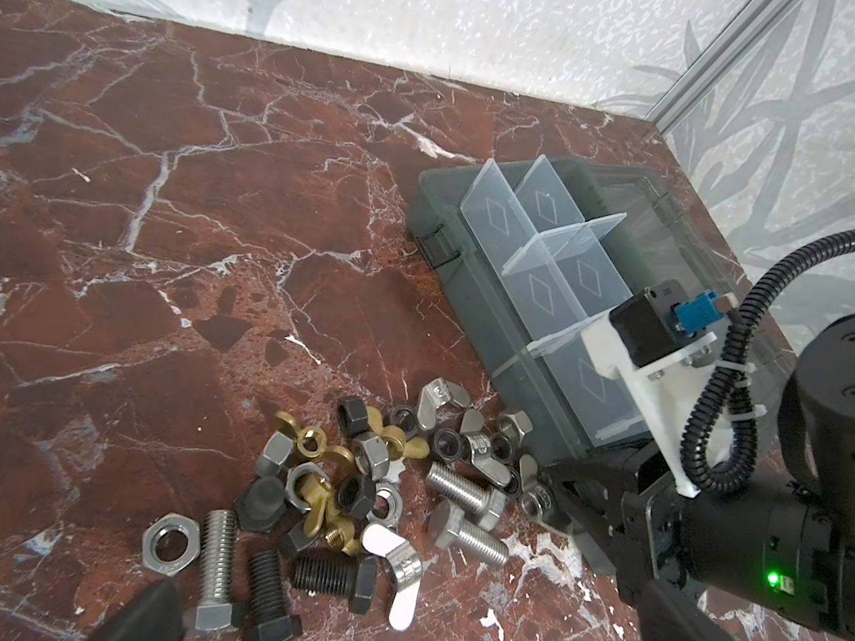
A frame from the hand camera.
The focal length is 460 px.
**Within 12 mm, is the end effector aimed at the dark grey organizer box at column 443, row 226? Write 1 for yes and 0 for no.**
0

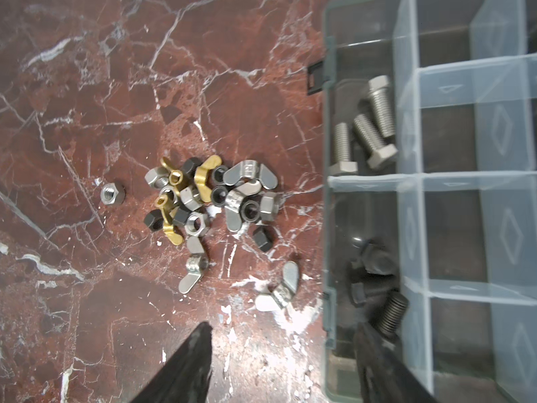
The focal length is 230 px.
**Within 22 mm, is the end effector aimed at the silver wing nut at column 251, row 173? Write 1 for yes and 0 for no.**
0

